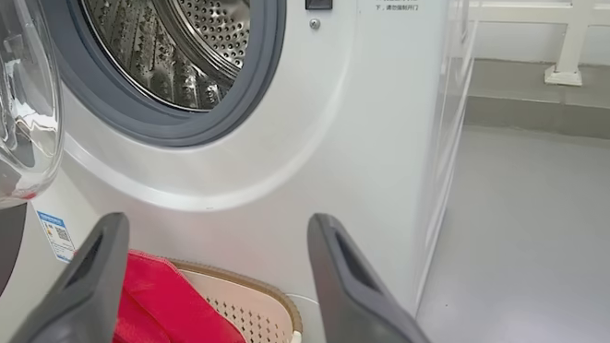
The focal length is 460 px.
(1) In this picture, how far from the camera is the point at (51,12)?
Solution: 48.6 centimetres.
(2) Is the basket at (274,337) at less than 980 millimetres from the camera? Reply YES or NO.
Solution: YES.
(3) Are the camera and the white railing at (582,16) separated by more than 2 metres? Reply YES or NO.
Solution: NO.
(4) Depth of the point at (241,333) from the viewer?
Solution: 58.2 centimetres.
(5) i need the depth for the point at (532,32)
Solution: 116.4 centimetres.
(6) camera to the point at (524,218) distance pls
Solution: 87.7 centimetres.
